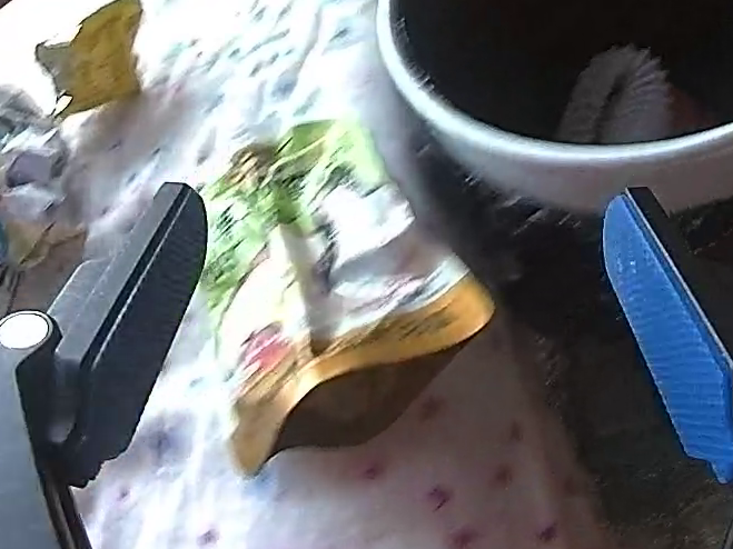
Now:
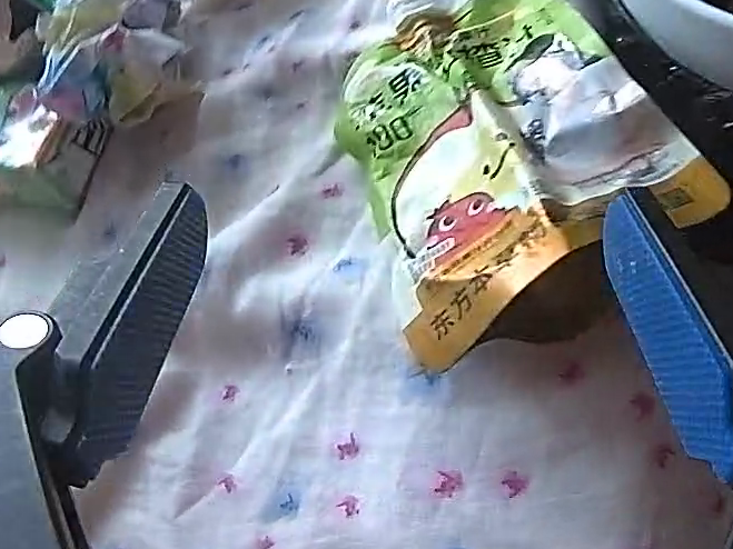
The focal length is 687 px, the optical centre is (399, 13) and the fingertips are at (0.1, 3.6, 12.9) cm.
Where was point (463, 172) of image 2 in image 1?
[266, 302]
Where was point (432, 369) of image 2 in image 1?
[251, 473]
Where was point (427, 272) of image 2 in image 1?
[239, 392]
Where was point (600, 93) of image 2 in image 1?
[378, 222]
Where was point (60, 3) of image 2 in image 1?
out of view
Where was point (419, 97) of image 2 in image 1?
[240, 231]
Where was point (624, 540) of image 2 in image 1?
out of view
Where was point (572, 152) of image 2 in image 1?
[356, 279]
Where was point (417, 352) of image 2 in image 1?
[239, 459]
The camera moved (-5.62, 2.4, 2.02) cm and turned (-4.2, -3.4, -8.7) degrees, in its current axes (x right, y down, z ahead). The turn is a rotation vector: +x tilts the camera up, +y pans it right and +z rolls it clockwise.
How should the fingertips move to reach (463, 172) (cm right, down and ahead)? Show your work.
Match in image 1: (266, 302)
Lens distortion: too large to triangulate
Depth by eye: about 17.5 cm
Right of the camera = (x - centre x) * depth / focal length = (463 - 399) * 17.5 / 687 = 1.6 cm
Down from the camera = (y - centre y) * depth / focal length = (172 - 13) * 17.5 / 687 = 4.1 cm
From the fingertips = (right, down, depth) - fingertips = (1.6, 4.1, 17.5) - (0.1, 3.6, 12.9) = (1.5, 0.5, 4.6) cm
Is that point where the fingertips would close? no
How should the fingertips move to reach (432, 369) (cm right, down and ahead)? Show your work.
Match in image 1: (251, 473)
Lens distortion: too large to triangulate
Depth by eye: about 14.1 cm
Right of the camera: about 0.7 cm
Down from the camera: about 8.1 cm
From the fingertips = (right, down, depth) - fingertips = (0.7, 8.1, 14.1) - (0.1, 3.6, 12.9) = (0.6, 4.5, 1.2) cm
Is that point where the fingertips would close? no
